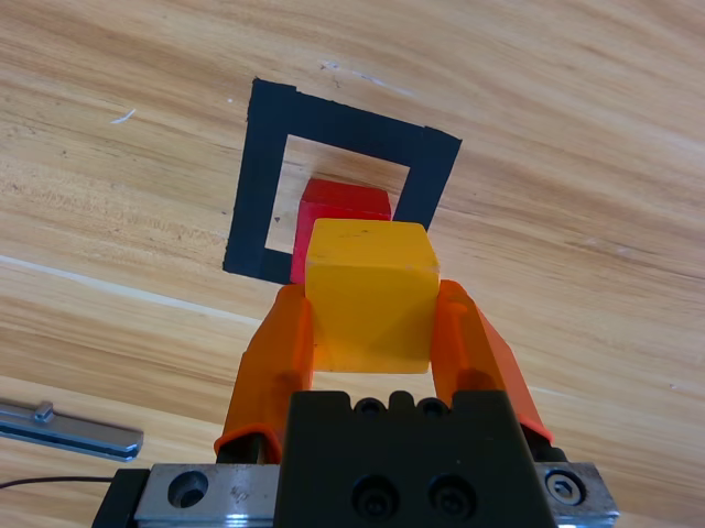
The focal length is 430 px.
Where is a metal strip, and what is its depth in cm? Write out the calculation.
Pixel: (66, 430)
Edge pixels: (65, 450), (72, 416)
Apparent size = √((72 - 65)² + (450 - 416)²) = 35 px
Physical size ≈ 2.2 cm
Depth = focal length × physical size / apparent size = 430 × 2.2 / 35 = 27.0 cm
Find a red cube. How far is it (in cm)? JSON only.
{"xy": [343, 202], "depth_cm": 19.0}
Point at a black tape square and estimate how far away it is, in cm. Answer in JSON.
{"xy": [261, 182], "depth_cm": 22.1}
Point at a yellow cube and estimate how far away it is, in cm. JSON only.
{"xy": [369, 293], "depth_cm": 13.3}
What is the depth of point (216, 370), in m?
0.276
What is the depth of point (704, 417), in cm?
28.3
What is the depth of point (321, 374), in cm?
27.4
